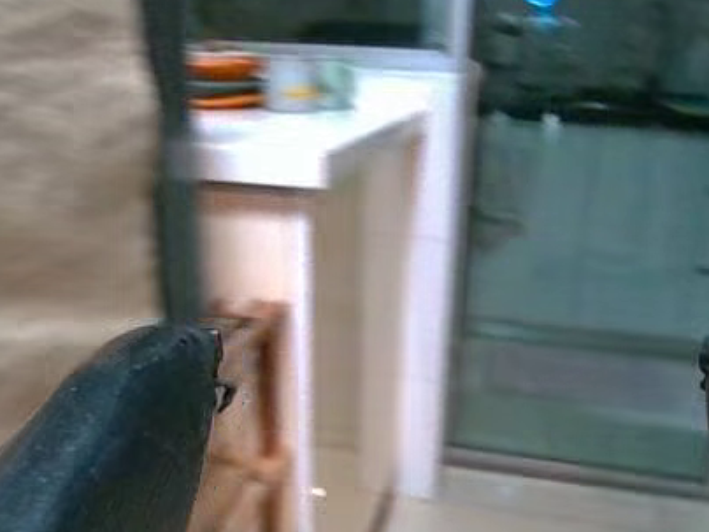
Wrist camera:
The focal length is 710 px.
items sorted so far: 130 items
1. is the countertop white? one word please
yes
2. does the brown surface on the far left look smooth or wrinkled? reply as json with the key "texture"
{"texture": "wrinkled"}
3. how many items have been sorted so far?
130 items have been sorted so far.
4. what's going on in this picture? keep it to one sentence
it's a blurry indoor view of a white counter with a few colorful items on it, next to a glass door, with dark gripper tips at the edges.
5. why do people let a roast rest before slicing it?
resting helps the meat hold on to its juices when it's cut.
6. Looking at this photo, what's the depth of the container located at (309, 83)? No need to be exact.
1.02 metres
